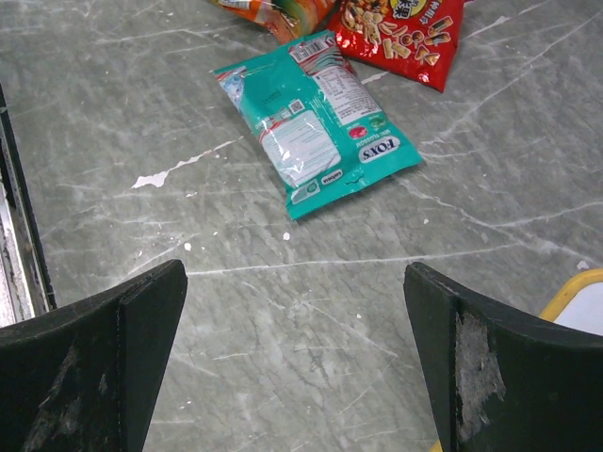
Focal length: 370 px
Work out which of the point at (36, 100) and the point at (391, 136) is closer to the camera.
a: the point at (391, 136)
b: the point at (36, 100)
a
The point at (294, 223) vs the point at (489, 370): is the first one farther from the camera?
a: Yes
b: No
a
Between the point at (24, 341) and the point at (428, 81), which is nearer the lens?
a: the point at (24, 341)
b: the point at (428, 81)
a
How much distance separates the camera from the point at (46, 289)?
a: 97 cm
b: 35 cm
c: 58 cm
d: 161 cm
b
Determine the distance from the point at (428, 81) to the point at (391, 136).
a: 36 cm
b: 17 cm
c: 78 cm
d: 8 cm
d
